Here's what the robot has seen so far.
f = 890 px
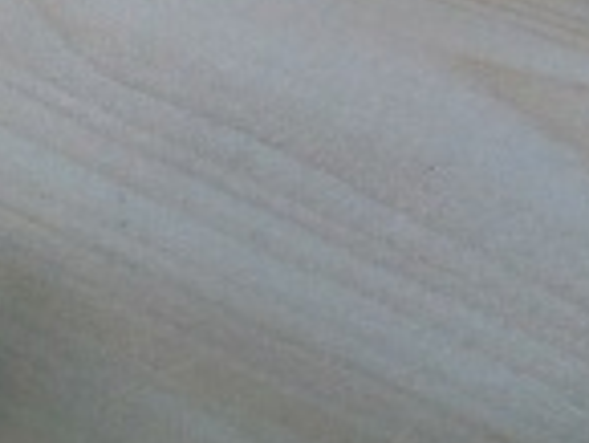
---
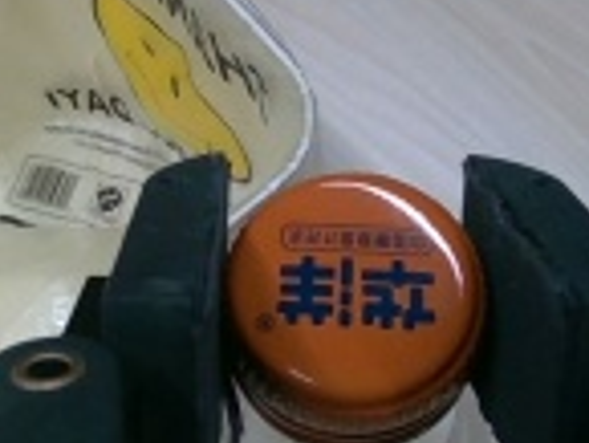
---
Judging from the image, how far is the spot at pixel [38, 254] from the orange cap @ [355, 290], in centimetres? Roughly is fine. approx 27 cm
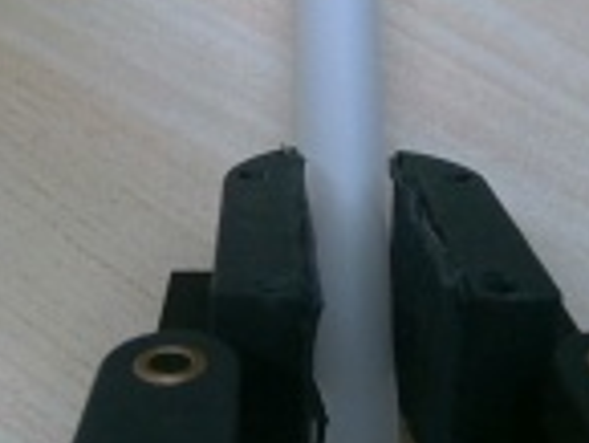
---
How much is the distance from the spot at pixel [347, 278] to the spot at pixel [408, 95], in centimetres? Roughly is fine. Close to 4 cm.
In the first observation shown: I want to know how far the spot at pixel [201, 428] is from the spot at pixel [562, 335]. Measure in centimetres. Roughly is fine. It's about 4 cm.
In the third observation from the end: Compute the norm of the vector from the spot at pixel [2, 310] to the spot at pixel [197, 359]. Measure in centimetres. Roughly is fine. I get 2 cm.
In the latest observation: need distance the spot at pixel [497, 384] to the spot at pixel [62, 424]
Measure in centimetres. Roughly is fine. approx 6 cm
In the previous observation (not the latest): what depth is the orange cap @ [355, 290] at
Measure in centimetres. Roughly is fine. The orange cap @ [355, 290] sits about 9 cm away.
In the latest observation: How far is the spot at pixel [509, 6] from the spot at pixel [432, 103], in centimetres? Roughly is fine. 2 cm or so.
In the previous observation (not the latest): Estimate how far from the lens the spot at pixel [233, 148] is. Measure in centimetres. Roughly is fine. Depth: 28 cm.
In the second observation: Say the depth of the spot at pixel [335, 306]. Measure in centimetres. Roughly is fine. The camera is 9 cm from the spot at pixel [335, 306].
